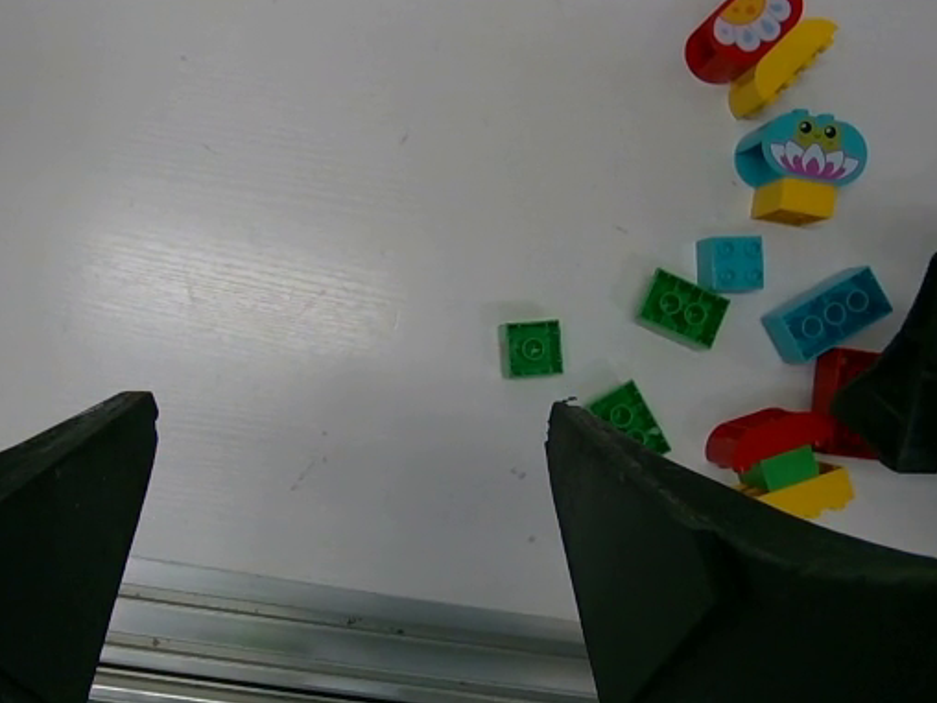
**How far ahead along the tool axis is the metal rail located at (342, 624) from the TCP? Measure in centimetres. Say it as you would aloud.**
six centimetres

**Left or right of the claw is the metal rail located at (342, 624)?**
left

